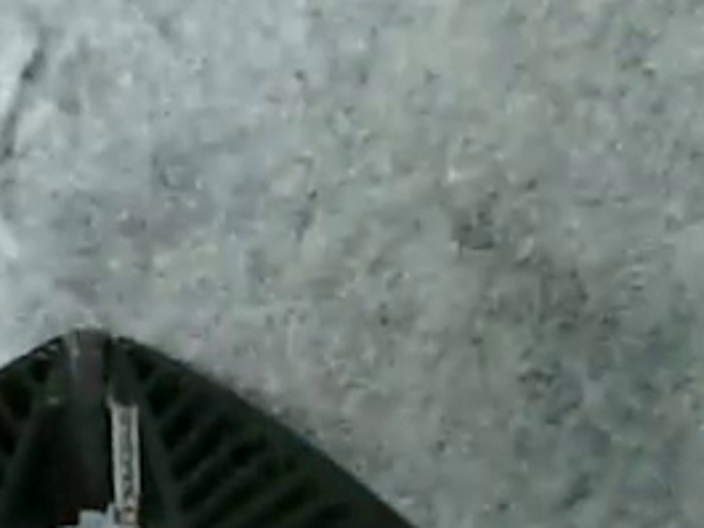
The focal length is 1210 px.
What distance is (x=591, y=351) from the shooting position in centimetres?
12.9

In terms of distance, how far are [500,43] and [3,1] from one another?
0.05m

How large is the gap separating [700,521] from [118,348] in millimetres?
65

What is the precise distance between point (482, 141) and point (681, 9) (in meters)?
0.02

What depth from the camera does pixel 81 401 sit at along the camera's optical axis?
0.369ft

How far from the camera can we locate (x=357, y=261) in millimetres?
120

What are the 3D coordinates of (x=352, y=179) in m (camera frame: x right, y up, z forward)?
(0.000, 0.008, 0.118)

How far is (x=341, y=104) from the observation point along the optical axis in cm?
11.5

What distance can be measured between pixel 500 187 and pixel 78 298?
4.2cm

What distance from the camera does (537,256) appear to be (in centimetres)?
12.4

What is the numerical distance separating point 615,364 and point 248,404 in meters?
0.04

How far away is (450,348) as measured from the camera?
0.411ft

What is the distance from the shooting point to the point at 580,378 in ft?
0.42

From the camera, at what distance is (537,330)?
127 millimetres

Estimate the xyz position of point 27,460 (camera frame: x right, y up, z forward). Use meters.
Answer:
(-0.027, -0.017, 0.101)

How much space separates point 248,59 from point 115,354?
0.03 m

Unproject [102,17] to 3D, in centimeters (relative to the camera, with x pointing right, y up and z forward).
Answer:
(-2.3, 2.3, 10.8)

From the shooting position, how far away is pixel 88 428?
113 millimetres
